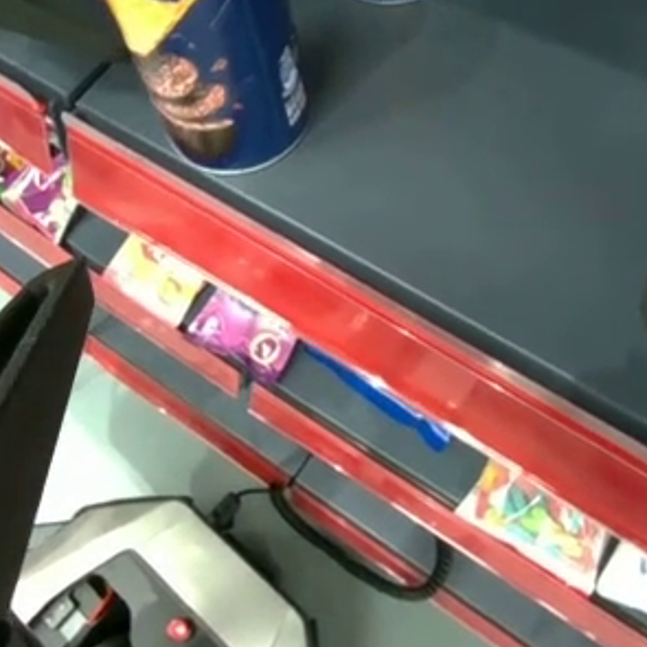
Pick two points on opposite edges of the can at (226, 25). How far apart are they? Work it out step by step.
Physical size ≈ 5.6 cm
Endpoints: (132, 50), (289, 10)
Size in the image = √((289 - 132)² + (50 - 10)²) = 162 px
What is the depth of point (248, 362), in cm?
71.5
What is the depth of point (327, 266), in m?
0.288
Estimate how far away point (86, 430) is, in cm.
125.3
